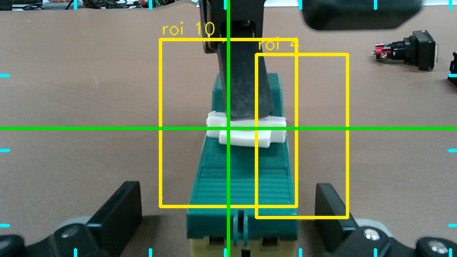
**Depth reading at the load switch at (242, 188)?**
125 millimeters.

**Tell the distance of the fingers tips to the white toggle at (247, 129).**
47 millimeters.

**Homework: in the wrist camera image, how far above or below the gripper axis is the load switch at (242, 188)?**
23 millimeters up.

